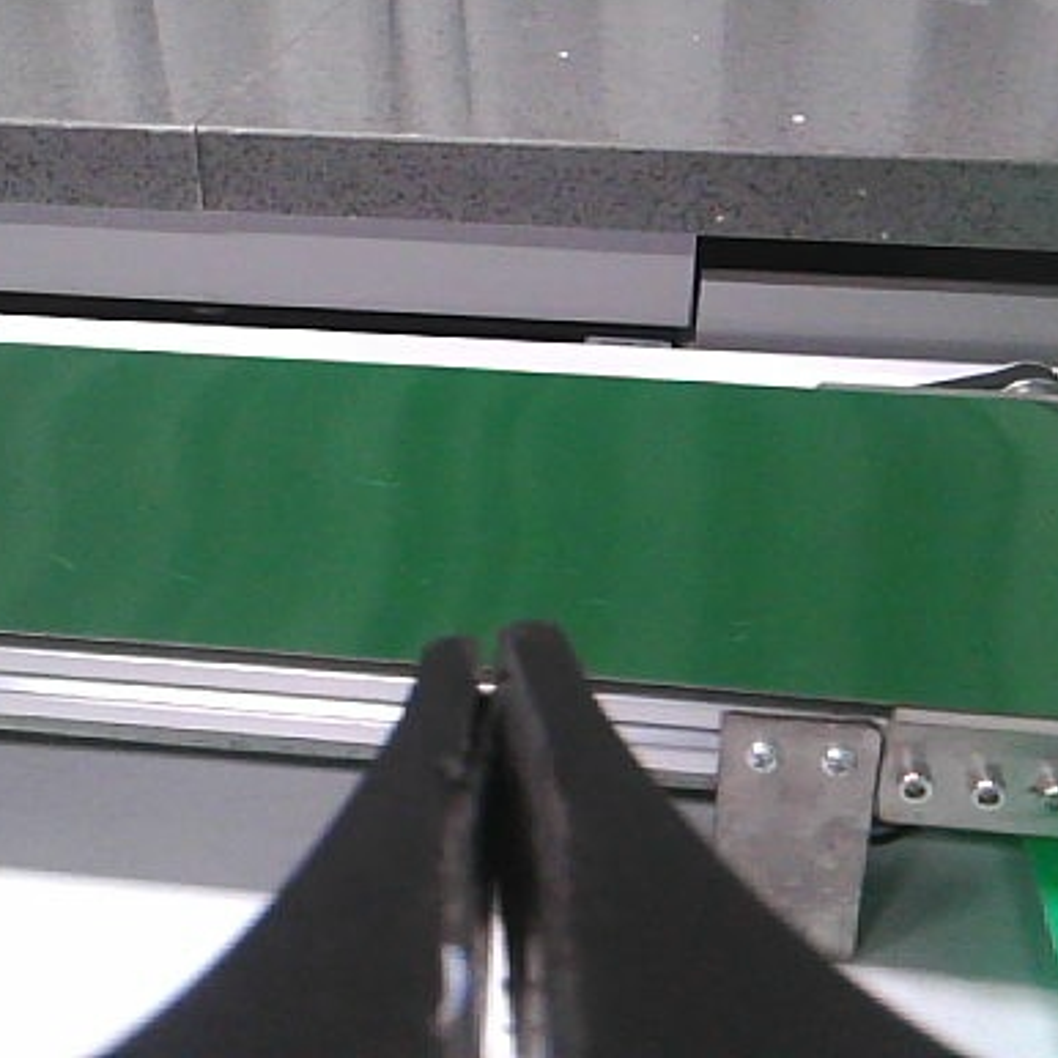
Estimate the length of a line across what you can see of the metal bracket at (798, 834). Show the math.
Physical size ~ 3.3 cm
Opposite edges: (716, 828), (866, 840)
Size in the image = sqrt((866 - 716)**2 + (840 - 828)**2) = 150 px
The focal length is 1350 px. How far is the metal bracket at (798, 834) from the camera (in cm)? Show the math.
Distance = focal length * physical size / size in the image = 1350 * 3.3 / 150 = 29.7 cm
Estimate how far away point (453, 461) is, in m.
0.387
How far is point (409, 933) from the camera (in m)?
0.071
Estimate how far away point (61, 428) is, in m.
0.402
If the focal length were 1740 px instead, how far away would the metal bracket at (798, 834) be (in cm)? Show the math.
Distance = focal length * physical size / size in the image = 1740 * 3.3 / 150 = 38.3 cm
